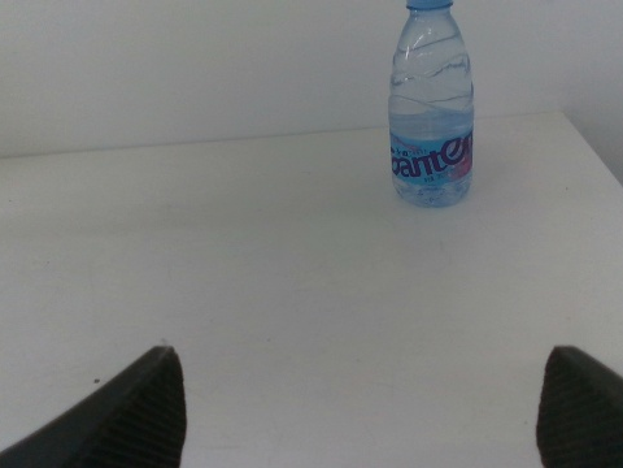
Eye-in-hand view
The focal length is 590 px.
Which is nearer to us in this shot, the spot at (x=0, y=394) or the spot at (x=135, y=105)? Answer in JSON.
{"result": "spot at (x=0, y=394)"}
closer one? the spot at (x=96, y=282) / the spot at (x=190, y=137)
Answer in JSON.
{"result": "spot at (x=96, y=282)"}
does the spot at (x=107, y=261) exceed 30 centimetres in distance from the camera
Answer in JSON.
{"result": true}
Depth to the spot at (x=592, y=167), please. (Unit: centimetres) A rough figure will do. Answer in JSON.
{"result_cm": 50}
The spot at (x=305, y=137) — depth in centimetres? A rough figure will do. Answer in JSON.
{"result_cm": 62}
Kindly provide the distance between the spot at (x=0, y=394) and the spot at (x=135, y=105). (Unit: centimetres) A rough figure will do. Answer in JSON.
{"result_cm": 36}
